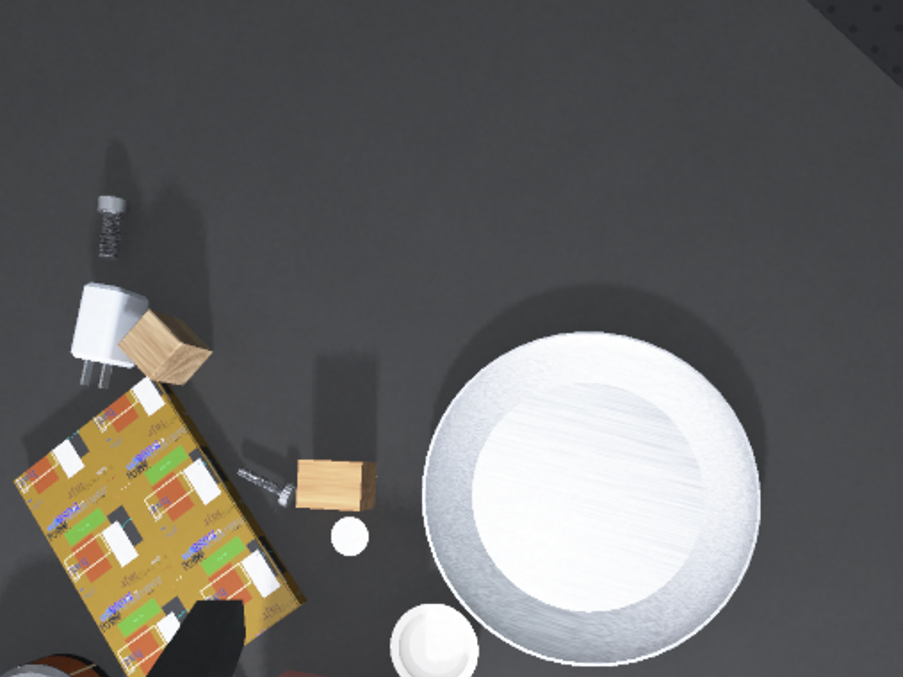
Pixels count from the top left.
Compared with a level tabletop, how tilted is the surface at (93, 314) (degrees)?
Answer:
0°.
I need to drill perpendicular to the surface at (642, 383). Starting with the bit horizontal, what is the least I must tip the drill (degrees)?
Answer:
69°.
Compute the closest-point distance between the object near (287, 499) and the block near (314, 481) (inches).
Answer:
0.4 in.
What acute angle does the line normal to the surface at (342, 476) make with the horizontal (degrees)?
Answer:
90°.
